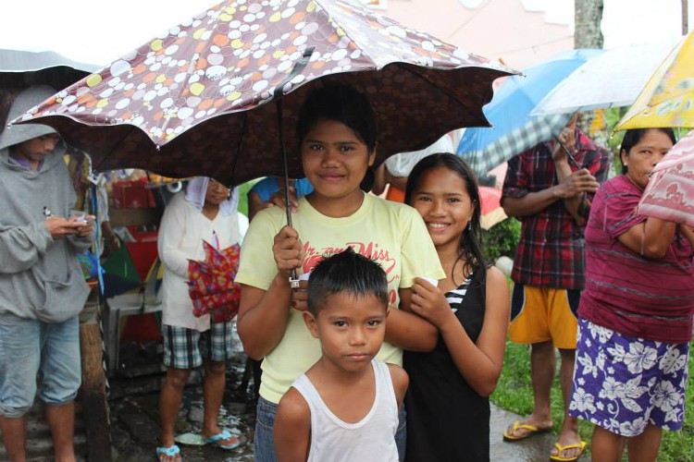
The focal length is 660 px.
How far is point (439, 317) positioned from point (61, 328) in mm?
2445

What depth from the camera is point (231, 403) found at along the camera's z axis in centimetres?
503

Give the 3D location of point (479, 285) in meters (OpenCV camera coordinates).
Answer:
(0.49, 0.20, 2.40)

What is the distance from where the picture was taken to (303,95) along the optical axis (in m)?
2.49

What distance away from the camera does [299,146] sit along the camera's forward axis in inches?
103

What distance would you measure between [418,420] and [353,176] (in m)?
0.91

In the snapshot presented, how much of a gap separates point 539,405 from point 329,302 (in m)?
2.94

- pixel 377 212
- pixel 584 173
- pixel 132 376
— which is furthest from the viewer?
pixel 132 376

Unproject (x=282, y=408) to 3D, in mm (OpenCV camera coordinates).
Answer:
(-191, 530, 1949)

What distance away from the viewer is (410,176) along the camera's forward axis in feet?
8.69

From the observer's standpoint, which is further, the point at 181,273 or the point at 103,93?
the point at 181,273

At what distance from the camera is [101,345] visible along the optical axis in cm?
405

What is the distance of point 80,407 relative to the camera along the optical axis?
4.09 m

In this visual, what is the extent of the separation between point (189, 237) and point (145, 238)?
1218 millimetres

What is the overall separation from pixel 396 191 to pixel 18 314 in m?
2.21

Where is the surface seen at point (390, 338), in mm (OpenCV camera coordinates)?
(143, 351, 2135)

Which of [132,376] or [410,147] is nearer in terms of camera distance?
[410,147]

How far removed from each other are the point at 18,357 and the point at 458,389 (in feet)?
7.86

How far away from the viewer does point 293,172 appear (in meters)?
2.75

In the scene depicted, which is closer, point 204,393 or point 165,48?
point 165,48

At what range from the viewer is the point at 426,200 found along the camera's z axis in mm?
2549

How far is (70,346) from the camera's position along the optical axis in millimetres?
3689

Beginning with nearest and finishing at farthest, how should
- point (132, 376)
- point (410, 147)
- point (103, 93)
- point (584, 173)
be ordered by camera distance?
1. point (103, 93)
2. point (410, 147)
3. point (584, 173)
4. point (132, 376)
